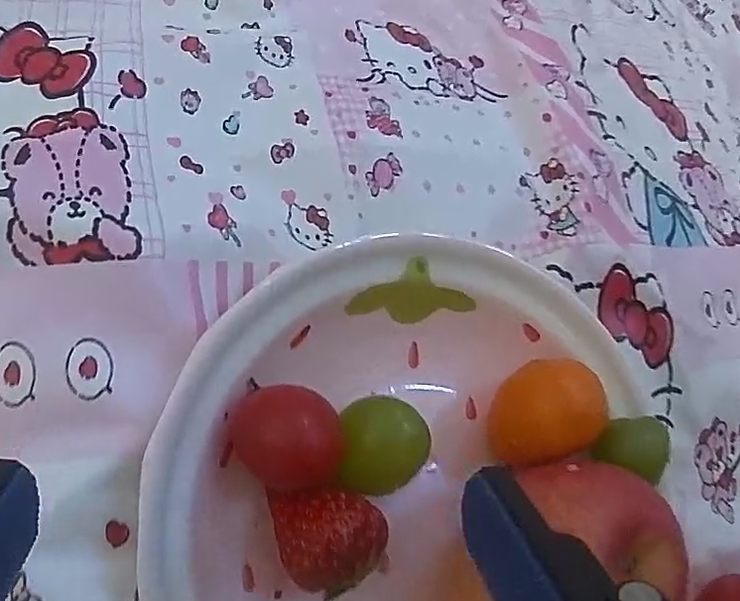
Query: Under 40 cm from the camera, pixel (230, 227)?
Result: yes
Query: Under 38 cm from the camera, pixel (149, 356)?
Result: yes
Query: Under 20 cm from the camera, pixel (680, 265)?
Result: no
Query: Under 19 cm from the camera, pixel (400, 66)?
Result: no
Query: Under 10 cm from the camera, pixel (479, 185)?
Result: no
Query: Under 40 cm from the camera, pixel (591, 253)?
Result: yes
